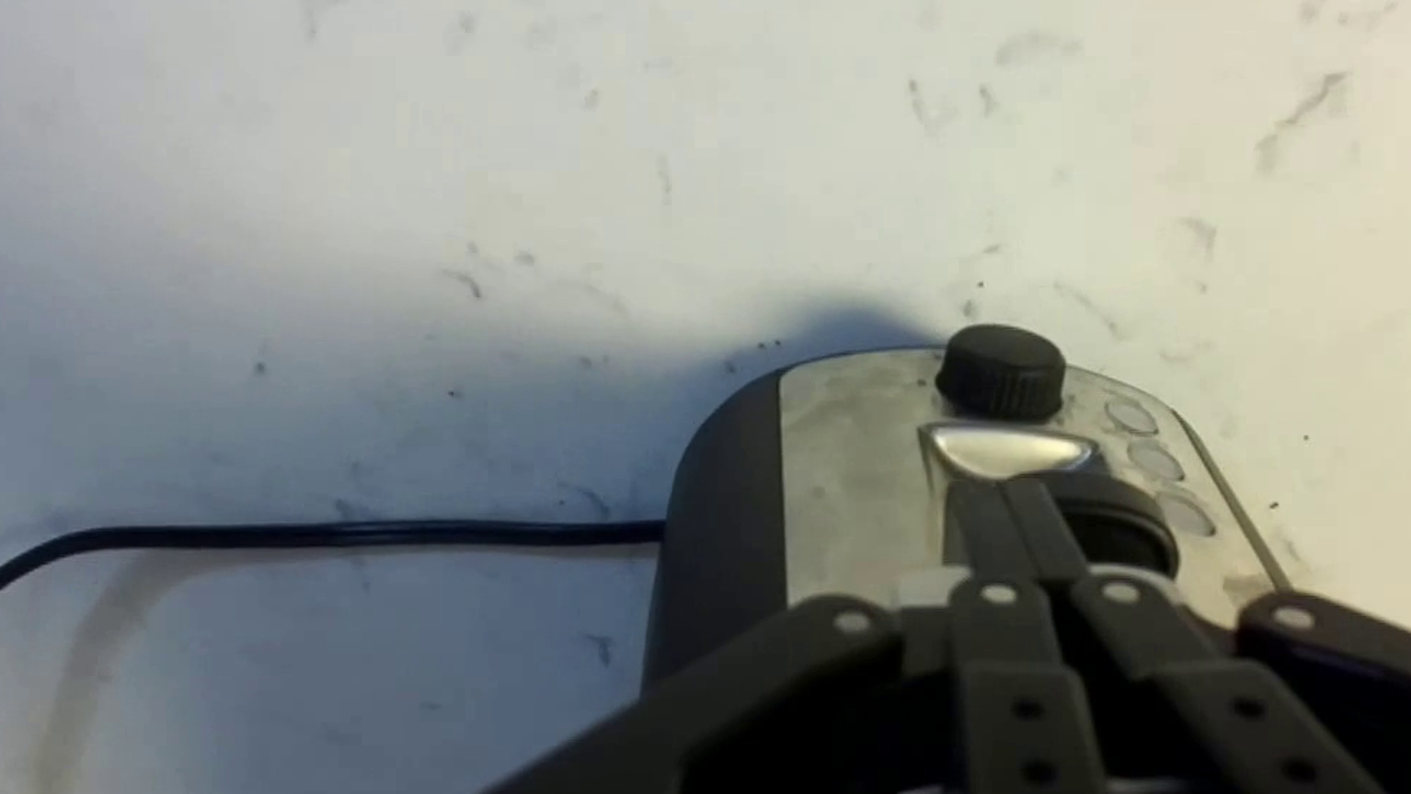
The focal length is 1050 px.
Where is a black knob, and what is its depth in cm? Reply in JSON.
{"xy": [999, 375], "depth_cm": 22.7}
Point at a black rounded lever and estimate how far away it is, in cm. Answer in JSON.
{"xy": [1124, 514], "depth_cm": 20.0}
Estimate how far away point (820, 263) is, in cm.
26.8
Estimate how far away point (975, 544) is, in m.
0.145
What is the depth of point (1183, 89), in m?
0.248
